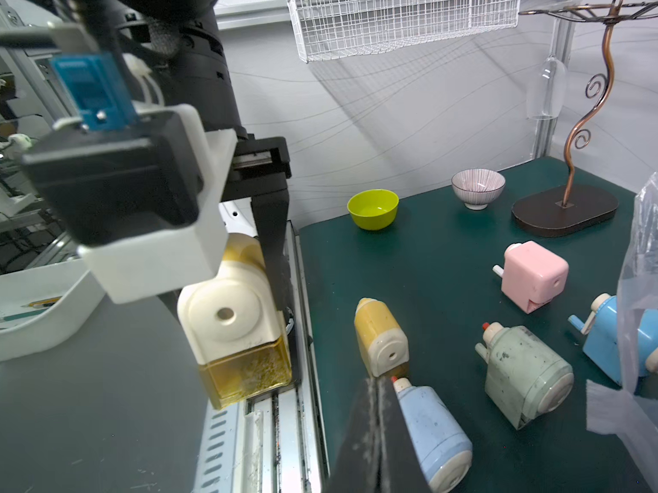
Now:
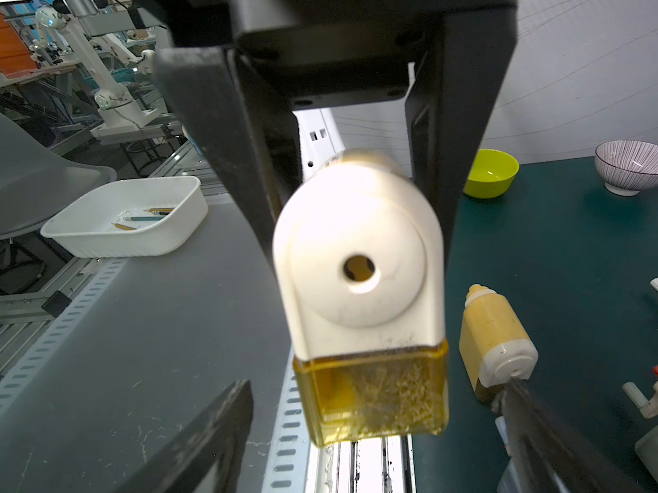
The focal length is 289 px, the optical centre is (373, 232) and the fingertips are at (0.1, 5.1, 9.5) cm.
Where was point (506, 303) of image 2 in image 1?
[383, 306]
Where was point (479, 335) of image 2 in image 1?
[363, 334]
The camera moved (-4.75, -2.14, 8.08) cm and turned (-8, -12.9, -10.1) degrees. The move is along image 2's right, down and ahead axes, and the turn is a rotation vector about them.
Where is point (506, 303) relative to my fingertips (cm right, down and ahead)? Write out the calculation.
In image 1: (383, 306)
Lens distortion: small
Corrected for the turn = (383, 306) rotated by (8, 12.9, 10.1) degrees = (439, 272)
Parallax in x = 439 - 506 = -67 px
Pixels from centre = 439 - 373 = 66 px
Depth = (focal length * move right - pixels from centre * move ahead) / parallax = (289 * (-4.75) - 66 * 8.08) / (-67) = (-1372.75 - 533.28) / (-67) = -1906.03 / (-67) = 28.4 cm
Right of the camera ~ 13.0 cm
Down from the camera ~ 6.5 cm
From the fingertips = (right, down, depth) - fingertips = (13.0, 6.5, 28.4) - (0.1, 5.1, 9.5) = (12.9, 1.4, 18.9) cm
Would the fingertips close on that exact spot? no
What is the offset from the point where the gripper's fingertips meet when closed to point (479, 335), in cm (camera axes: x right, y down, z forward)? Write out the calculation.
In image 1: (363, 334)
Lens distortion: small
Corrected for the turn = (363, 334) rotated by (8, 12.9, 10.1) degrees = (414, 294)
Parallax in x = 414 - 479 = -65 px
Pixels from centre = 414 - 373 = 41 px
Depth = (focal length * move right - pixels from centre * move ahead) / parallax = (289 * (-4.75) - 41 * 8.08) / (-65) = (-1372.75 - 331.28) / (-65) = -1704.03 / (-65) = 26.2 cm
Right of the camera ~ 9.6 cm
Down from the camera ~ 8.7 cm
From the fingertips = (right, down, depth) - fingertips = (9.6, 8.7, 26.2) - (0.1, 5.1, 9.5) = (9.5, 3.6, 16.7) cm
Would the fingertips close on that exact spot? no
